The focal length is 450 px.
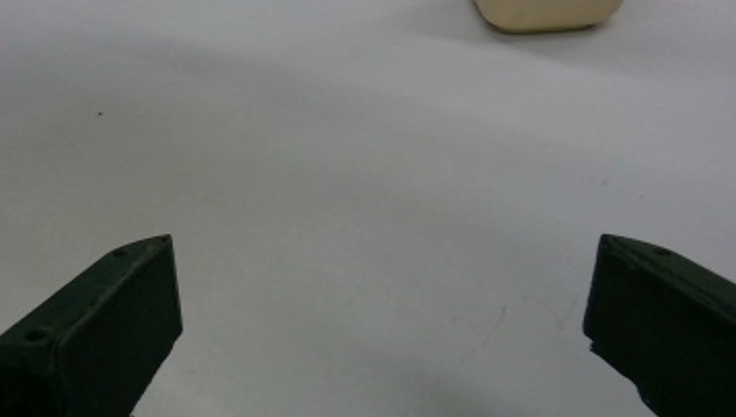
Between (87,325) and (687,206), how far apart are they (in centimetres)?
20.6

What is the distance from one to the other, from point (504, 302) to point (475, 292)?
0.010 m

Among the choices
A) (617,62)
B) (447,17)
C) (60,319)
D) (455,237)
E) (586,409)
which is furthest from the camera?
(447,17)

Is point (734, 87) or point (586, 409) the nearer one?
point (586, 409)

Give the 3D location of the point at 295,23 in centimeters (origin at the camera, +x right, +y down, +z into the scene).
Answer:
(-5.0, -12.7, 30.8)

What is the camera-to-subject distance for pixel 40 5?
362mm

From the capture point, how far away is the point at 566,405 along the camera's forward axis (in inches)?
5.18

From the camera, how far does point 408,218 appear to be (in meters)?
0.183

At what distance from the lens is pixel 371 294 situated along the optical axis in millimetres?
160

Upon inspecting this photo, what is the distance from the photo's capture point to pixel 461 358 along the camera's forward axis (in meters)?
0.142

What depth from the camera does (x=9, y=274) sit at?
0.171 m

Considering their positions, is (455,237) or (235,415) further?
(455,237)

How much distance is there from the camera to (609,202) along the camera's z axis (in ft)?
0.607

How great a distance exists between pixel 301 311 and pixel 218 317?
0.097ft

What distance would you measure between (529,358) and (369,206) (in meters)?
0.084

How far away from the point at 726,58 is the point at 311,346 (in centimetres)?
26.5

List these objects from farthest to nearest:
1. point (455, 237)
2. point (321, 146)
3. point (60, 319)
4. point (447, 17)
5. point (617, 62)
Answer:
1. point (447, 17)
2. point (617, 62)
3. point (321, 146)
4. point (455, 237)
5. point (60, 319)

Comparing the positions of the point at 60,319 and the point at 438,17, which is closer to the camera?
the point at 60,319

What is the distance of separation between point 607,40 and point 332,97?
0.543ft

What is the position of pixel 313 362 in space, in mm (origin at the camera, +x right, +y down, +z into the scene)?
(-18, 50, 143)

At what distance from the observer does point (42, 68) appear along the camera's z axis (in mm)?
287

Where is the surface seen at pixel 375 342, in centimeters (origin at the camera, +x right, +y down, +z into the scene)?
(0.2, 4.4, 14.7)

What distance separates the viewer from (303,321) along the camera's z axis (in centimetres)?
15.3
